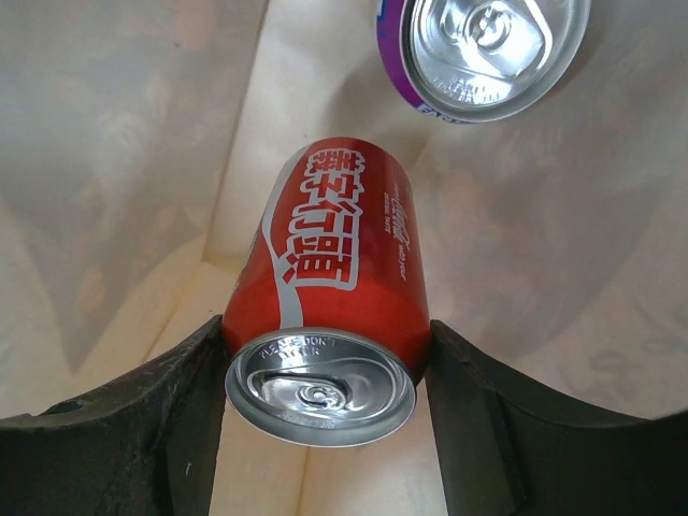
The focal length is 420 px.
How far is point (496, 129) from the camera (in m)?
0.199
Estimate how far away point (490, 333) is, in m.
0.178
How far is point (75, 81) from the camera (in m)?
0.140
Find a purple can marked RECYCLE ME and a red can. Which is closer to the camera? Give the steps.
Purple can marked RECYCLE ME: pixel (469, 61), depth: about 12.9 cm
Red can: pixel (326, 323), depth: about 10.5 cm
Comparison: 10.5 < 12.9
Closer to the camera: red can
